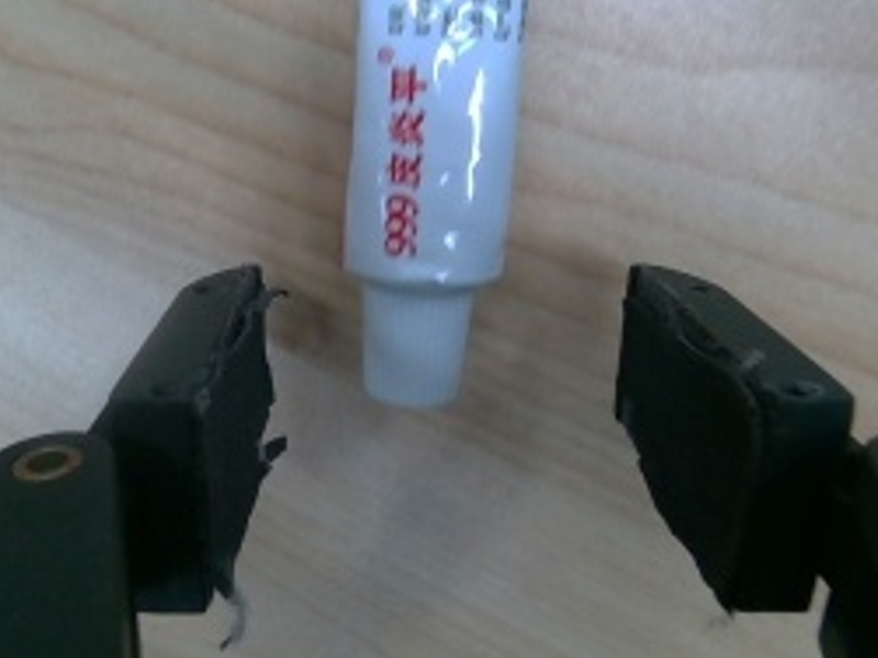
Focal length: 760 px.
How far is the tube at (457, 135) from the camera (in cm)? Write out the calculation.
True span ≈ 1.9 cm
Edges: (356, 130), (517, 138)
Span in pixels = sqrt((517 - 356)^2 + (138 - 130)^2) = 161 px
Depth = focal length * true span / span in pixels = 760 * 1.9 / 161 = 9.0 cm
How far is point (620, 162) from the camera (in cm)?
10.8
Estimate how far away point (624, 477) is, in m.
0.125
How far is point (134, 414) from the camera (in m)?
0.067
